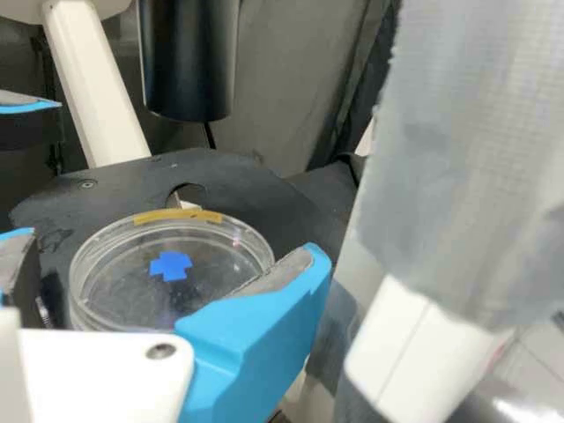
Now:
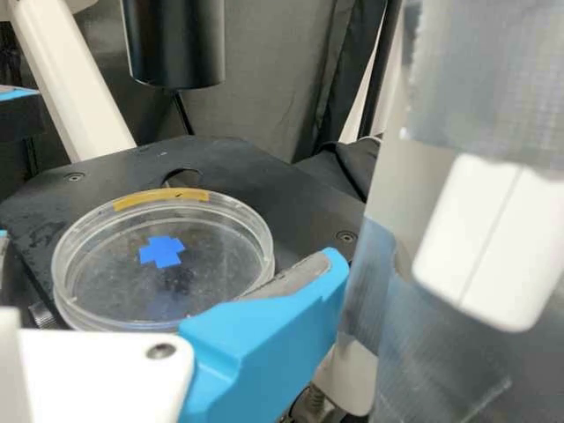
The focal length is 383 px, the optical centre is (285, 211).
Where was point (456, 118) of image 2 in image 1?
[388, 240]
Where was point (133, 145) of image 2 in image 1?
[147, 154]
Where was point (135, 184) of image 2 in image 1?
[142, 196]
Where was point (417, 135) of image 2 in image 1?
[362, 239]
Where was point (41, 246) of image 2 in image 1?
[48, 252]
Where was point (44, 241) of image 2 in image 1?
[51, 247]
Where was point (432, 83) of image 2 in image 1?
[374, 202]
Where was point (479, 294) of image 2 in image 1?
[391, 399]
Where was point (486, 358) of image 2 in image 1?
out of view
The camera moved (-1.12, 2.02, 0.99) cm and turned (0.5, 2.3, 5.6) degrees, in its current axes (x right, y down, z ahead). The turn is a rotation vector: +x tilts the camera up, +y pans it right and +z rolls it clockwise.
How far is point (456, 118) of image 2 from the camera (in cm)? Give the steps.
Same point in image 1: (388, 240)
Lens distortion: small
With the camera's turn undone = (388, 240) rotated by (-0.5, -2.3, -5.6) degrees = (374, 234)
Shift in y = 234 - 118 = 116 px
Pixels from centre = 234 - 211 = 23 px
Depth = (focal length * move down - pixels from centre * move ahead) / shift = (383 * 2.02 - 23 * 0.99) / 116 = (773.66 - 22.77) / 116 = 750.89 / 116 = 6.5 cm
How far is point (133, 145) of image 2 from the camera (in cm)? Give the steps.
Same point in image 1: (147, 154)
Lens distortion: small
With the camera's turn undone = (147, 154) rotated by (-0.5, -2.3, -5.6) degrees = (125, 171)
Shift in y = 171 - 145 = 26 px
Pixels from centre = 171 - 211 = -40 px
Depth = (focal length * move down - pixels from centre * move ahead) / shift = (383 * 2.02 - (-40) * 0.99) / 26 = (773.66 - (-39.6)) / 26 = 813.26 / 26 = 31.3 cm
